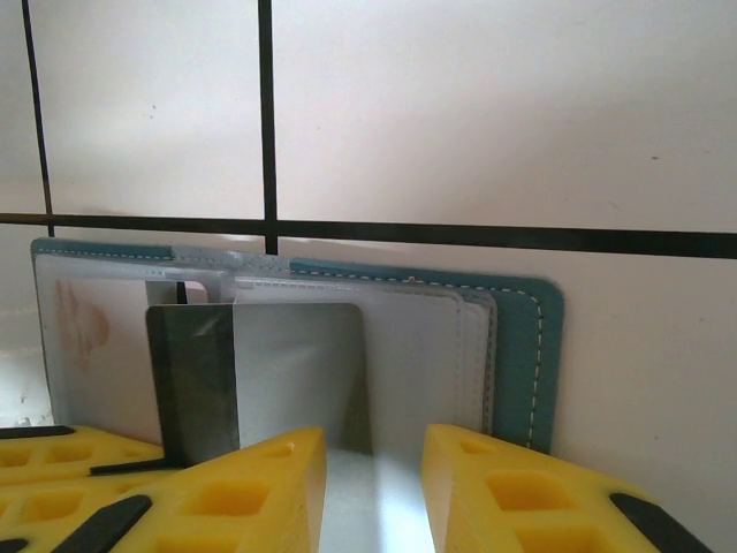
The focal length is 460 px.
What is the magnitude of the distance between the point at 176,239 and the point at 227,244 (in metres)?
0.020

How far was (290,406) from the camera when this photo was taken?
99mm

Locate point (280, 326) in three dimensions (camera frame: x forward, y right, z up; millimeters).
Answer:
(97, -19, -10)

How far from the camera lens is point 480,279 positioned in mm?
88

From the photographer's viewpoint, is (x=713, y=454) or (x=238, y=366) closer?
(x=713, y=454)

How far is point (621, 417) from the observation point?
79 millimetres

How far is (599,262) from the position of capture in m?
0.077

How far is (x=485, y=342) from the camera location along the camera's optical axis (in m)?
0.085

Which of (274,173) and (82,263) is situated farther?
(82,263)

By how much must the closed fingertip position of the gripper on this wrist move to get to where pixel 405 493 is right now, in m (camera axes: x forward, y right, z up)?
(0.005, 0.006, -0.012)

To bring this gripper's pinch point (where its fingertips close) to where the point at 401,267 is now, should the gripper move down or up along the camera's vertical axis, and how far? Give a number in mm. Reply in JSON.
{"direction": "up", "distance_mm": 37}

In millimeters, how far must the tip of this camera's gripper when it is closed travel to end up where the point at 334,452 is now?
12

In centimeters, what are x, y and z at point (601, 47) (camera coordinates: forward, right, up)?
(7.3, 3.8, 3.8)

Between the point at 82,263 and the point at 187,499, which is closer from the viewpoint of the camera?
the point at 187,499

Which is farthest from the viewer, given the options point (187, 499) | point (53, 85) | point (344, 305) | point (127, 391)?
point (53, 85)

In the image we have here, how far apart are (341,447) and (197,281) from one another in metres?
0.053

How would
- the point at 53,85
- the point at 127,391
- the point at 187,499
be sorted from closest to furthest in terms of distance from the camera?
the point at 187,499, the point at 127,391, the point at 53,85

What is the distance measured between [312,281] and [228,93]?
5.2 cm

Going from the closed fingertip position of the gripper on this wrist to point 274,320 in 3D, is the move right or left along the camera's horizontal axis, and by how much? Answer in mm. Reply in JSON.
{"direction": "left", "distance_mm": 22}

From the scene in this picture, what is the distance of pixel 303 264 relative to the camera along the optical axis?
4.19 inches

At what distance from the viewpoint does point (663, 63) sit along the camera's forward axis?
0.069 metres

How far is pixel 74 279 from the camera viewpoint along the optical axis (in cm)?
12.7

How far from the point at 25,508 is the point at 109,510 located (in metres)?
0.049

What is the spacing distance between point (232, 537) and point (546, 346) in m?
0.060

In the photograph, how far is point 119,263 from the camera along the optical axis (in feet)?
0.416

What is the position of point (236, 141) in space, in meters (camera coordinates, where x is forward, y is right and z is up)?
(0.112, -0.032, 0.035)

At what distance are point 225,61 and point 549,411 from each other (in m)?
0.107
